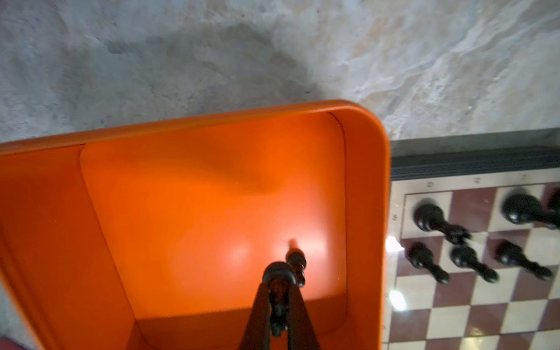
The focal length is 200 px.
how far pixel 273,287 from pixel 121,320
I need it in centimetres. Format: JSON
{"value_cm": 14.6}
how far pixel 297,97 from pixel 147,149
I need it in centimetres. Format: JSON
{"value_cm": 10.6}
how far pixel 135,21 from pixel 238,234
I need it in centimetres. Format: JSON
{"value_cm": 14.2}
